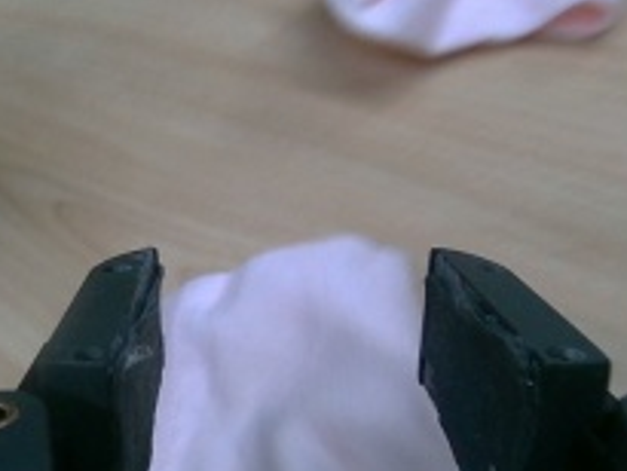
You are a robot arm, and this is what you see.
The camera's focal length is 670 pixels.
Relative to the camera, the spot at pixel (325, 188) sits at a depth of 19 cm.
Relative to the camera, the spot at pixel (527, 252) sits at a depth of 16 cm.
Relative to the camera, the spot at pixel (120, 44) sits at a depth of 25 cm.
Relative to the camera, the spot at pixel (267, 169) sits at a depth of 19 cm.
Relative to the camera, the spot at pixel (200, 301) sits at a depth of 16 cm.
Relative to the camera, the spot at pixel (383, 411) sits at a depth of 13 cm.
